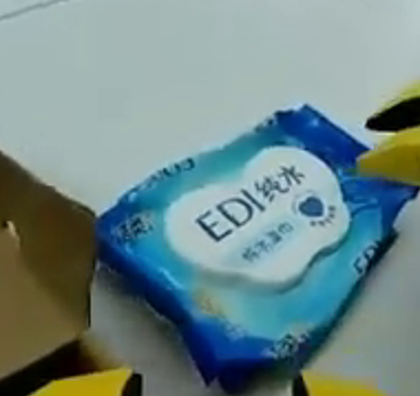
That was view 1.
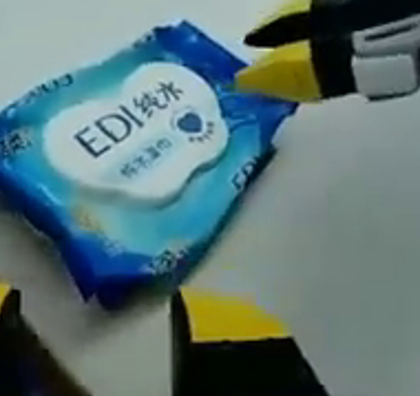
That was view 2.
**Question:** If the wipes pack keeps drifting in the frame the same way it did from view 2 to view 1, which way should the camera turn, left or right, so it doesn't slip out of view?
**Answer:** right

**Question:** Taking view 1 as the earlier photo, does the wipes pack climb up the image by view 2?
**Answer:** yes

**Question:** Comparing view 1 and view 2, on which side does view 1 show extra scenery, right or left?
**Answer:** left

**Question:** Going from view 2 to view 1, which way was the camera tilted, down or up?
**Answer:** up

